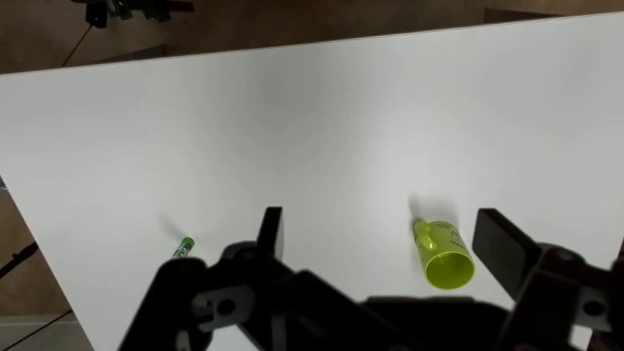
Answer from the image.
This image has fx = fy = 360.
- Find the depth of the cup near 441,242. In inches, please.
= 24.6
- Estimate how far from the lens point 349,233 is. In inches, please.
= 28.1
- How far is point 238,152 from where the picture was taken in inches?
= 25.8
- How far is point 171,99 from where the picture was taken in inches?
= 24.4
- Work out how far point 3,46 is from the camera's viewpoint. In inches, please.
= 63.5
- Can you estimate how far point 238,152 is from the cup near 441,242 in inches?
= 15.6
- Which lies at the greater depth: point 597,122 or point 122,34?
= point 122,34
